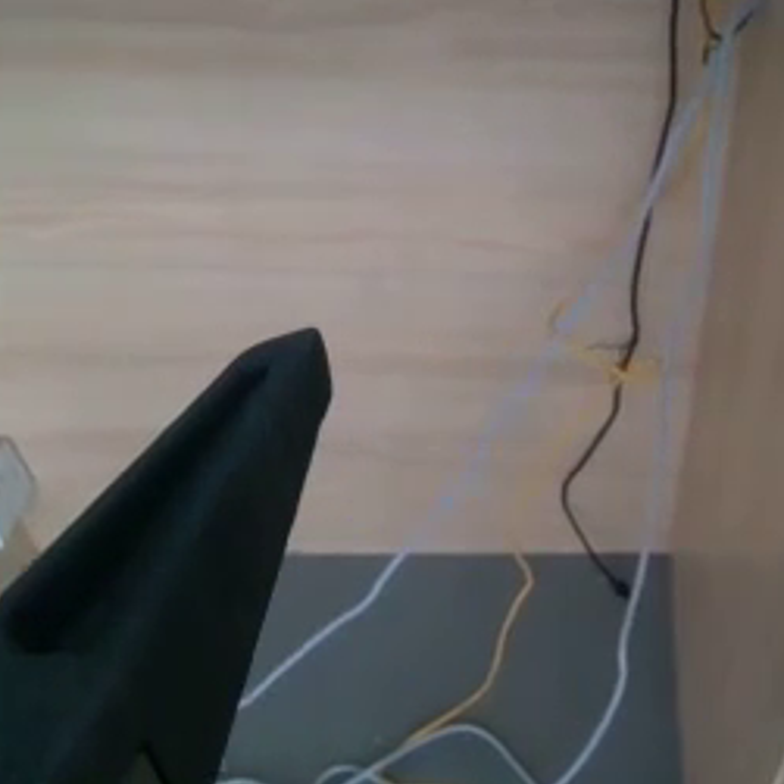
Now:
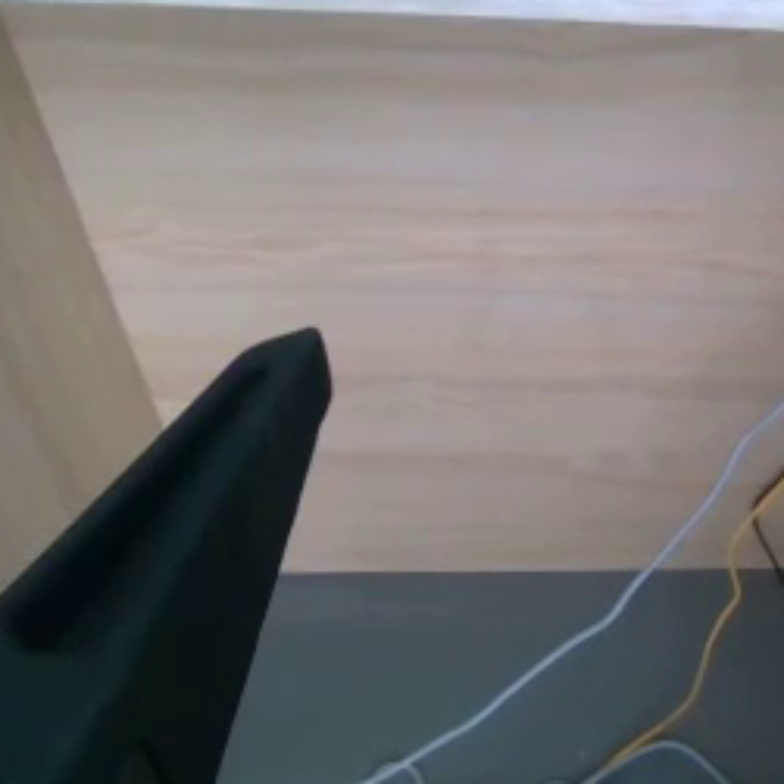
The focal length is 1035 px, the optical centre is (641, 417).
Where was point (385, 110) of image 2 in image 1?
[102, 83]
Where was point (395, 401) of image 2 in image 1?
[177, 378]
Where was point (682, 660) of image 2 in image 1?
[490, 644]
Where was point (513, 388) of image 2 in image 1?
hidden
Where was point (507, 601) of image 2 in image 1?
[321, 581]
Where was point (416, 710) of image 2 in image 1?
hidden
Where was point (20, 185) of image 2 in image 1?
out of view
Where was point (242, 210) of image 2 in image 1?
out of view
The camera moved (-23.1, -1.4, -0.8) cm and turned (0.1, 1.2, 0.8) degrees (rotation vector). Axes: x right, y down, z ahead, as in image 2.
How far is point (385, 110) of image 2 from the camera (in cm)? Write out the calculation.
Same point in image 1: (102, 83)
Lens distortion: small
Corrected for the turn = (102, 83) rotated by (-0.1, -1.2, -0.8) degrees = (70, 89)
Parallax in x = 70 - 385 = -315 px
Pixels from centre = 70 - 641 = -571 px
Depth = (focal length * move right - pixels from centre * move ahead) / parallax = (1035 * (-23.1) - (-571) * (-0.8)) / (-315) = (-23908.5 - 456.8) / (-315) = -24365.3 / (-315) = 77.4 cm
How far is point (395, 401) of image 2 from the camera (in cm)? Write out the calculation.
Same point in image 1: (177, 378)
Lens distortion: small
Corrected for the turn = (177, 378) rotated by (-0.1, -1.2, -0.8) degrees = (150, 386)
Parallax in x = 150 - 395 = -245 px
Pixels from centre = 150 - 641 = -491 px
Depth = (focal length * move right - pixels from centre * move ahead) / parallax = (1035 * (-23.1) - (-491) * (-0.8)) / (-245) = (-23908.5 - 392.8) / (-245) = -24301.3 / (-245) = 99.2 cm
